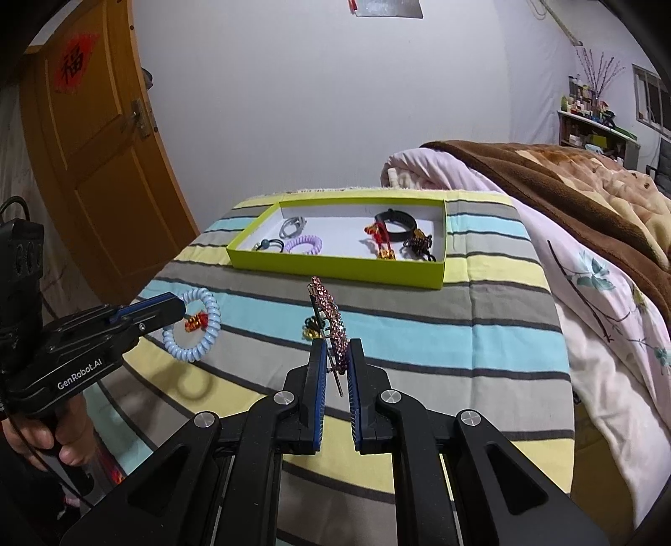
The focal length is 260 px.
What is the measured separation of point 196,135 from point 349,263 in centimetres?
131.7

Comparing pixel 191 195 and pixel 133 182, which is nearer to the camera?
pixel 133 182

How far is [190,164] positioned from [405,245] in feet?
4.46

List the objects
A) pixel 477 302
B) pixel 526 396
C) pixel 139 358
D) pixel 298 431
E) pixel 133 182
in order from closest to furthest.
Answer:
pixel 298 431 < pixel 526 396 < pixel 477 302 < pixel 139 358 < pixel 133 182

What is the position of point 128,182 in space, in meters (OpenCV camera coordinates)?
(-0.934, -0.454, 0.835)

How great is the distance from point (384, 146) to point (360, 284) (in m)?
1.28

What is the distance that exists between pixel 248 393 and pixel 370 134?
1393mm

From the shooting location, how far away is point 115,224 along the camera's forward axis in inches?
37.80

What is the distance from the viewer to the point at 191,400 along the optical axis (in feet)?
0.66

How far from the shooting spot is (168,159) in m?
0.83

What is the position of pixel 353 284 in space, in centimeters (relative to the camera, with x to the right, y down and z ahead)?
(2.2, 0.2, 28.2)

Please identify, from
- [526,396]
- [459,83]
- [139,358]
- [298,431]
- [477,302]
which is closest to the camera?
[298,431]

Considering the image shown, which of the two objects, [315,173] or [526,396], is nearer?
[526,396]

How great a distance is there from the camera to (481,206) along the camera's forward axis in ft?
1.18

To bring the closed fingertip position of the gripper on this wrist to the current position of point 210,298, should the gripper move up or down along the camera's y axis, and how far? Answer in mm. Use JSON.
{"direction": "up", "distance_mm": 25}

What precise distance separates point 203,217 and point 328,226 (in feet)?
4.16

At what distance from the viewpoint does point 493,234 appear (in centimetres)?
29.6

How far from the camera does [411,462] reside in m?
0.05

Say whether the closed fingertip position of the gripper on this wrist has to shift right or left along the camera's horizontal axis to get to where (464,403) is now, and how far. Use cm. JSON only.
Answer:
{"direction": "right", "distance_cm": 9.6}

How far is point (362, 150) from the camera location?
1.28 m

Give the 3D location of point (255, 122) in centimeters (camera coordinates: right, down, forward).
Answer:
(-40.0, -81.4, 109.0)

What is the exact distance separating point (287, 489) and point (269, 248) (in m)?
0.31

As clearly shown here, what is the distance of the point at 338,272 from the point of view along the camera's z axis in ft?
0.93

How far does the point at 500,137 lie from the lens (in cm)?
129.9

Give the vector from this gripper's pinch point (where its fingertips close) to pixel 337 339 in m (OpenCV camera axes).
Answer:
(0.001, -0.007, 0.001)

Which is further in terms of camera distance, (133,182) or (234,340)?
(133,182)

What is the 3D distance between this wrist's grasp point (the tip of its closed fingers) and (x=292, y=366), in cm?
10.2
